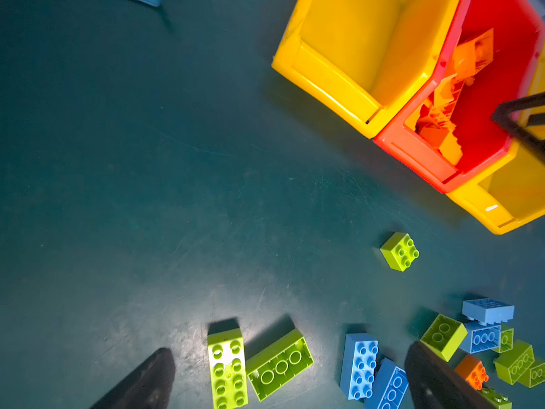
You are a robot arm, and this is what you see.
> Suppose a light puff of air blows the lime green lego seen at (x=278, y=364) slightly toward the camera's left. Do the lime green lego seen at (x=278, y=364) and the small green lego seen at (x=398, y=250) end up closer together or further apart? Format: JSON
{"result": "further apart"}
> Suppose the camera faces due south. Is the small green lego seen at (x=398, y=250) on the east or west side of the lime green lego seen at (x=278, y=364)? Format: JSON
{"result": "west"}
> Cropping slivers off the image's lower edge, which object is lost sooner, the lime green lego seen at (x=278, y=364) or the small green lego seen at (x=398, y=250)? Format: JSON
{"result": "the lime green lego"}
